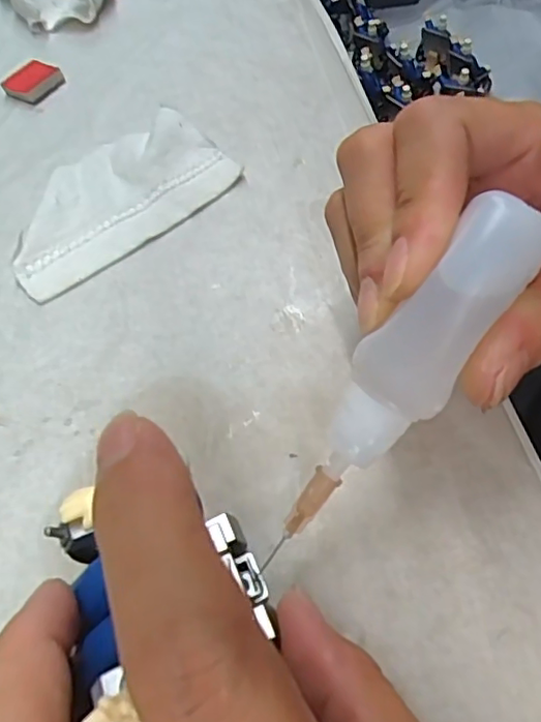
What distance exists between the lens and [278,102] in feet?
0.819

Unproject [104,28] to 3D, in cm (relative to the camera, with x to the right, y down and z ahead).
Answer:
(-8.5, -17.0, 29.6)

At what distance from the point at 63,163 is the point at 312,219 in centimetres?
10.6

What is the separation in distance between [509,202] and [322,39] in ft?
0.660

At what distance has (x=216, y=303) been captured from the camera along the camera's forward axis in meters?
0.200

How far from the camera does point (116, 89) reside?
26.7 cm

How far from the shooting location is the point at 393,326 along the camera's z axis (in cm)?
12.7

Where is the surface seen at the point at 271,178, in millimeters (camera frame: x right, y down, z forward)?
(0, -71, 228)

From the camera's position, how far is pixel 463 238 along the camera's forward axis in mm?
121

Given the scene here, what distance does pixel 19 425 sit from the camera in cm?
18.3

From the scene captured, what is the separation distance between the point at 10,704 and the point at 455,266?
0.107 meters

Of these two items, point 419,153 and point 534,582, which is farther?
point 534,582

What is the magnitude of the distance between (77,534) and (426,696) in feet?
0.274

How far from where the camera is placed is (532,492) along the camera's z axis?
16.0 cm

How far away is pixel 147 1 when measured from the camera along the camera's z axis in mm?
305

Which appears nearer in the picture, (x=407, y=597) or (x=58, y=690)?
(x=58, y=690)

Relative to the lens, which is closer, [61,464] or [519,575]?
[519,575]

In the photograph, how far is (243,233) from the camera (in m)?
0.216

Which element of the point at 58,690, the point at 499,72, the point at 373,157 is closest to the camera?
the point at 58,690

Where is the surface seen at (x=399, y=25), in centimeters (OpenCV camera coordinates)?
(15.8, -41.0, 69.0)

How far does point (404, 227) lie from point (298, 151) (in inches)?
4.85

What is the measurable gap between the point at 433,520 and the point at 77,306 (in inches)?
5.16

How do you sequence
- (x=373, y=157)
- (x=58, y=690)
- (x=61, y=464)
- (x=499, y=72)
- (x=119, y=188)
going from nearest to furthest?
(x=58, y=690)
(x=373, y=157)
(x=61, y=464)
(x=119, y=188)
(x=499, y=72)
